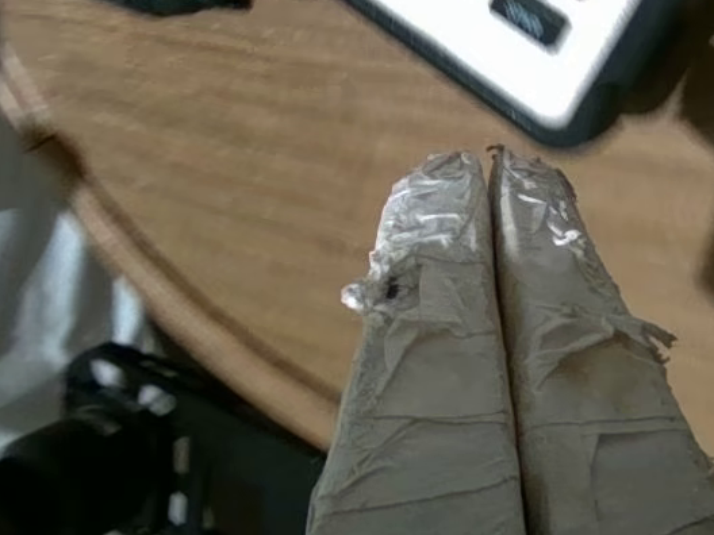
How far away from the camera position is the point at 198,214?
293 millimetres

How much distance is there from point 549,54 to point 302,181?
0.389 feet

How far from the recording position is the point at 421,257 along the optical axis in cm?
10.2

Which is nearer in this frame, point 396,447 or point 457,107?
point 396,447

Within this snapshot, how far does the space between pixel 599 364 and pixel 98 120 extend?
254 mm

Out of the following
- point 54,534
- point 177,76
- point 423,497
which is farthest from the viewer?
point 54,534

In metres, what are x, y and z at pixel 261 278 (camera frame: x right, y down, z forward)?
(-0.032, 0.003, 0.288)

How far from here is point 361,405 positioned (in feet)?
0.283

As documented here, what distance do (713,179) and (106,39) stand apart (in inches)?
7.68

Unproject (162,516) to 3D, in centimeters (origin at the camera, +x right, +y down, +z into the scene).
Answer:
(-13.7, 17.4, 62.3)

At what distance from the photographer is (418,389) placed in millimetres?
87

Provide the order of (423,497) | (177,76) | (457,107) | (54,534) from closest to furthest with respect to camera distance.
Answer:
1. (423,497)
2. (457,107)
3. (177,76)
4. (54,534)

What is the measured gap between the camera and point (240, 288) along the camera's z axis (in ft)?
0.977

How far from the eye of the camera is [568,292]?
0.095 meters

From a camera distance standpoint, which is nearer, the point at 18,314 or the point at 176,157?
the point at 176,157

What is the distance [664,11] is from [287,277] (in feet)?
0.557

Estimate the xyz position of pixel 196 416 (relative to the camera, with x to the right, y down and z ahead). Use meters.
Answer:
(-0.110, 0.101, 0.602)

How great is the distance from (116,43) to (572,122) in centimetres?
17.6

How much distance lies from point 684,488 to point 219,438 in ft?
1.767

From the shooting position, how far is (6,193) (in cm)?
71.0

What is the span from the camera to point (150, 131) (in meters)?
0.289

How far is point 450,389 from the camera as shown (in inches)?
3.40
